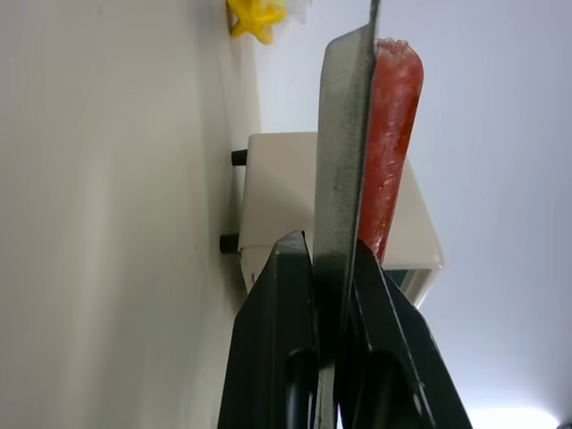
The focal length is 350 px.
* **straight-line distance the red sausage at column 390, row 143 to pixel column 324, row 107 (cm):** 2.5
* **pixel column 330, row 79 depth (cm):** 6.4
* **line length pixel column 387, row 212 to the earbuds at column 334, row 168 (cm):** Can't see any earbuds.
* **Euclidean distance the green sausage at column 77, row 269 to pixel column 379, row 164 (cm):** Not visible.
